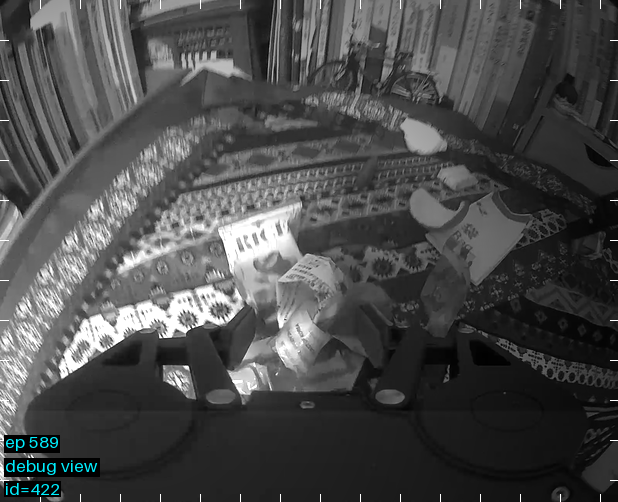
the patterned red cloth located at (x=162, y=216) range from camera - 22.9 cm
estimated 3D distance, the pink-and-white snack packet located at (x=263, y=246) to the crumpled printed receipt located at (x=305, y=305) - 5.7 cm
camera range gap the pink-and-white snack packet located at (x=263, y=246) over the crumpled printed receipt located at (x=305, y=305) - 4.2 cm
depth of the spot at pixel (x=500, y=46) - 23.2 cm
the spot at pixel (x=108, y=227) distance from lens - 21.4 cm
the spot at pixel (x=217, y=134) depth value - 28.4 cm
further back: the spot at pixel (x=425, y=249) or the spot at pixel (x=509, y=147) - the spot at pixel (x=509, y=147)
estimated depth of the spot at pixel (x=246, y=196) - 24.5 cm
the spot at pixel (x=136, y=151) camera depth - 24.8 cm
